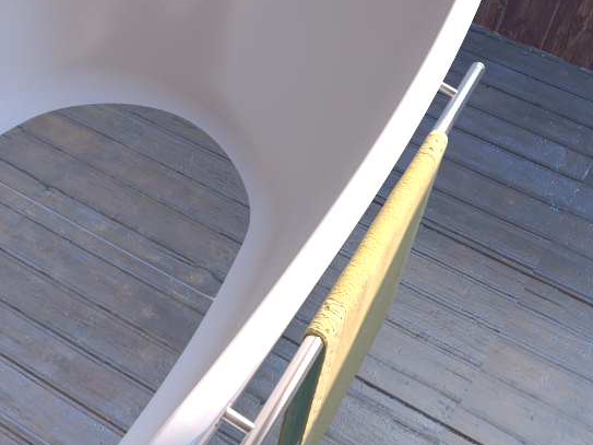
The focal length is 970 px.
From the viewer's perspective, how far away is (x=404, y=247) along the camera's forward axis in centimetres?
128

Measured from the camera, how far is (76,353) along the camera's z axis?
1.59 m

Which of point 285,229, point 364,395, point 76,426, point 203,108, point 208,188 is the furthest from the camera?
point 203,108

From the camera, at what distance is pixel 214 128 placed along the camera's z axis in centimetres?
200

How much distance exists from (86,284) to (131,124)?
43 cm

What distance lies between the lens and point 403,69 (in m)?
1.49

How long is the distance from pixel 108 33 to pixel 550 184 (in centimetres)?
97

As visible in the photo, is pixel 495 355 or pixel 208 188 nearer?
pixel 495 355

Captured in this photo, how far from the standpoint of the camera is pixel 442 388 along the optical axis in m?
1.65

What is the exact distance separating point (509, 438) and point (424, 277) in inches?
13.5

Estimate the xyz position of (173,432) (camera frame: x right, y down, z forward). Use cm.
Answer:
(-10, 17, 78)

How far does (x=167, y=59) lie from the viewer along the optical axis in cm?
205

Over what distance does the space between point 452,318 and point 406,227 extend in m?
0.59

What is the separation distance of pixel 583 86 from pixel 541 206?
0.43 metres

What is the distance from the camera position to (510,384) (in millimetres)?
1675

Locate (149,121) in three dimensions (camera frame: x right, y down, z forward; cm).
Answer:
(-31, -21, 200)

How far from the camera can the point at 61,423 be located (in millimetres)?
1493

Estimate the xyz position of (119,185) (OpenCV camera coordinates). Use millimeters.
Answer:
(-344, -72, 1862)

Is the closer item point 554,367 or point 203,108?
point 554,367

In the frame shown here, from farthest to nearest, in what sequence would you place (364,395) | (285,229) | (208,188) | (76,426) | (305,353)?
(208,188) > (285,229) > (364,395) > (76,426) > (305,353)

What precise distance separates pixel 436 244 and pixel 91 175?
0.68 m

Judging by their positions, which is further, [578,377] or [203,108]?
[203,108]

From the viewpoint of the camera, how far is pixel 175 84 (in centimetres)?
205
